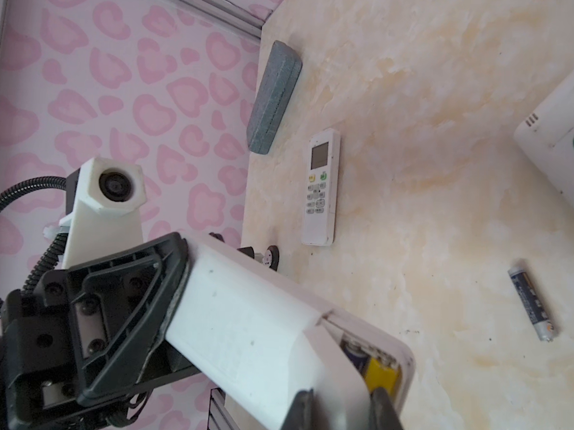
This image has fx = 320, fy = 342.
Seen from the camera, the loose battery @ (534,303) lies at a depth of 6.7 inches.
Between the grey case @ (274,96) and point (428,192), the one more in the foreground is point (428,192).
From the look of it, the batteries @ (377,373) are 4.0 inches from the camera.
The z-distance from the camera to point (422,190) is 10.5 inches.
In this image, the depth of point (194,239) is roughly 6.4 inches.
